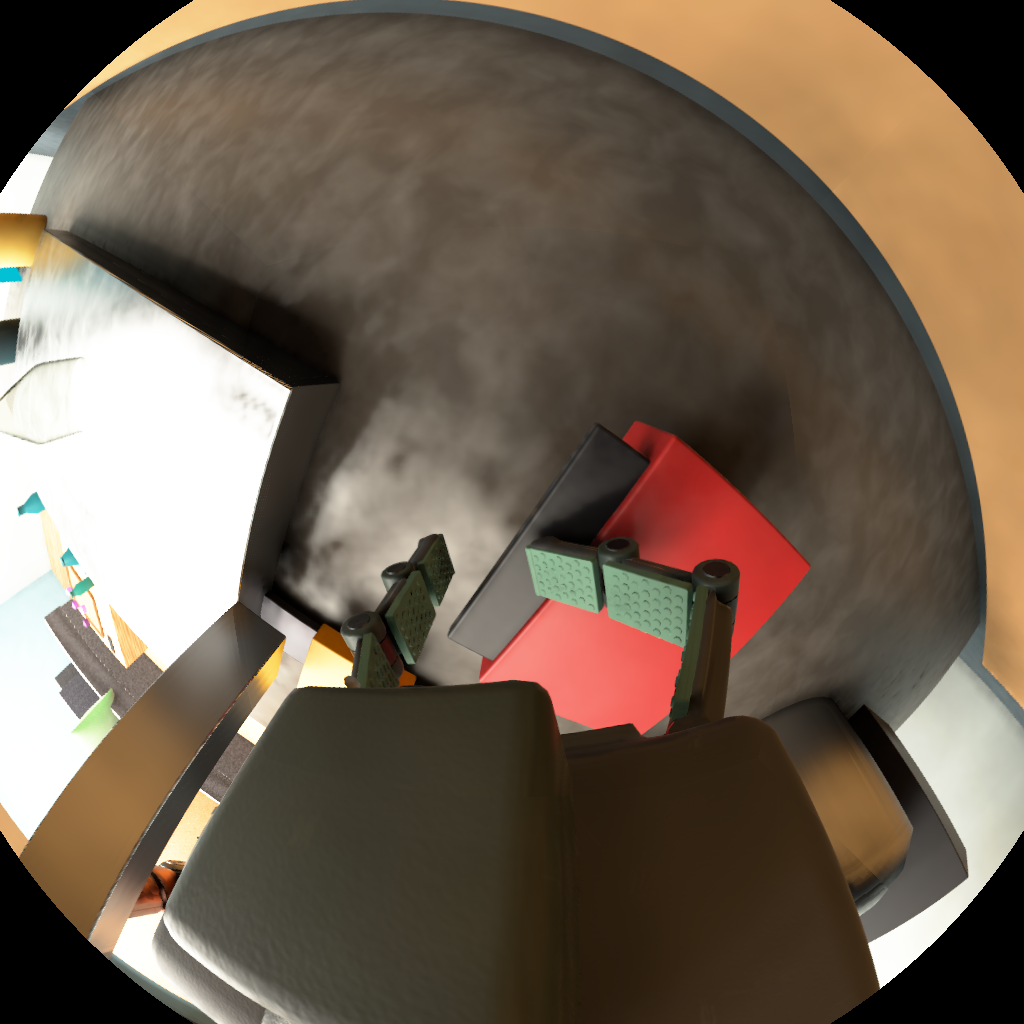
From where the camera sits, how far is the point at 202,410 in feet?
0.552

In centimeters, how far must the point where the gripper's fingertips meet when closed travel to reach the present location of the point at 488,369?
11.9

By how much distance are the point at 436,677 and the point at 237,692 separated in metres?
0.180

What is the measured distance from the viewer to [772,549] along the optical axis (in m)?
0.149

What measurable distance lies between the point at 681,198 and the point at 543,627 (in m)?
0.286

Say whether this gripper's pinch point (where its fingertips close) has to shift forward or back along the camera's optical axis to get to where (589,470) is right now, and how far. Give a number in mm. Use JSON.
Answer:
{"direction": "back", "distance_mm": 25}

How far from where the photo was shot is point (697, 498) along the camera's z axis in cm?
14.3

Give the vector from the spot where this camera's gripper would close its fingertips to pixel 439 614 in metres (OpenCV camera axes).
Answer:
(-0.063, 0.061, 0.108)

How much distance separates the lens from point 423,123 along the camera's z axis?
147 millimetres

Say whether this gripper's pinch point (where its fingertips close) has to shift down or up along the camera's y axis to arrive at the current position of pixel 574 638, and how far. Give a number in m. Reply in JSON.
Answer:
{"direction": "down", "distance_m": 0.042}

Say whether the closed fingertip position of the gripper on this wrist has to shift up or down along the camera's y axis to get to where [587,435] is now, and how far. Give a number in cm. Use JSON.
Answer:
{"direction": "up", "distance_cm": 5.2}

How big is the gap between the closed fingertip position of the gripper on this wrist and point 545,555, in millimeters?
29

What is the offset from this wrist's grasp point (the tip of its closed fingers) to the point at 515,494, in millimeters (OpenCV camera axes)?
(-3, -32, 70)

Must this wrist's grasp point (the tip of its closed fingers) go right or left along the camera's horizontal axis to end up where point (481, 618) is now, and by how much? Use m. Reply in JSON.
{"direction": "left", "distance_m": 0.020}

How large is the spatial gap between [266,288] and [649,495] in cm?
29.6

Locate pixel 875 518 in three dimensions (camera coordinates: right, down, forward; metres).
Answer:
(0.356, 0.006, 0.229)

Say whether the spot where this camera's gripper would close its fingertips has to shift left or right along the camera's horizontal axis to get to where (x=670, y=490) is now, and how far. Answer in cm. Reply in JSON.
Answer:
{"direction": "right", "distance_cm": 6.1}

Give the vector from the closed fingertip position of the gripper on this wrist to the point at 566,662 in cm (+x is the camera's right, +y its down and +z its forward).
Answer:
(2.3, 5.8, 0.6)

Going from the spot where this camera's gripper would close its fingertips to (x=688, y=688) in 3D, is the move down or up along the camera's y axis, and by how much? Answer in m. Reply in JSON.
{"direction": "down", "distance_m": 0.017}

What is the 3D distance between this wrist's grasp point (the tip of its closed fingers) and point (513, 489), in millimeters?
78
